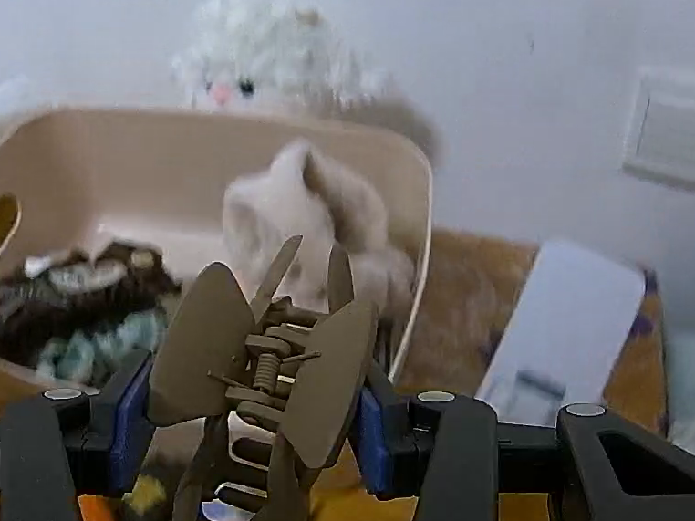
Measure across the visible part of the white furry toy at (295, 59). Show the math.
Actual size ≈ 13.1 cm
Edge pixels: (190, 46), (375, 69)
Size in the image = √((375 − 190)² + (69 − 46)²) = 186 px
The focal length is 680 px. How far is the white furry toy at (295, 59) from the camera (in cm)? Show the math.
Depth = focal length × actual size ÷ size in the image = 680 × 13.1 ÷ 186 = 47.9 cm
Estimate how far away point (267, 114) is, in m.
0.458
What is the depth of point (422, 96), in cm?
52.4
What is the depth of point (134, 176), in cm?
50.4
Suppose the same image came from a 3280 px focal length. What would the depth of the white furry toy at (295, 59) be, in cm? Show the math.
Depth = focal length × actual size ÷ size in the image = 3280 × 13.1 ÷ 186 = 231.0 cm
